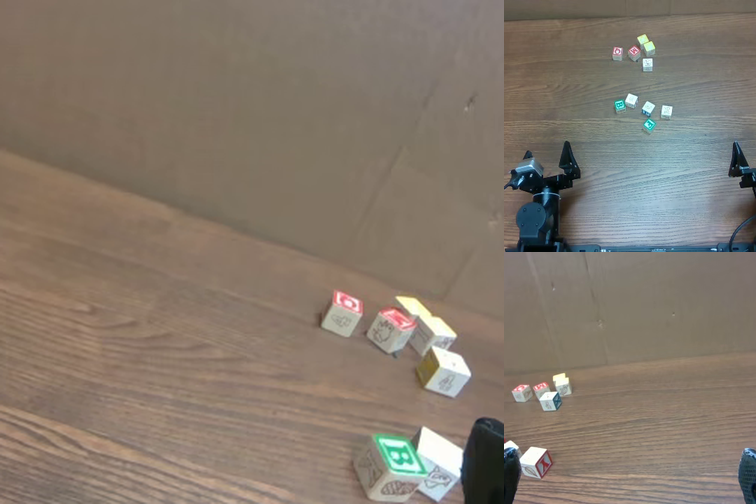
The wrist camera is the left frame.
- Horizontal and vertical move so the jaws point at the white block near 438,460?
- It needs 16.0 centimeters right and 18.5 centimeters down.
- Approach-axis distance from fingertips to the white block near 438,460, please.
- Around 16.6 centimeters forward.
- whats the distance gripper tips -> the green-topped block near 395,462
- 26.5 centimeters, roughly.
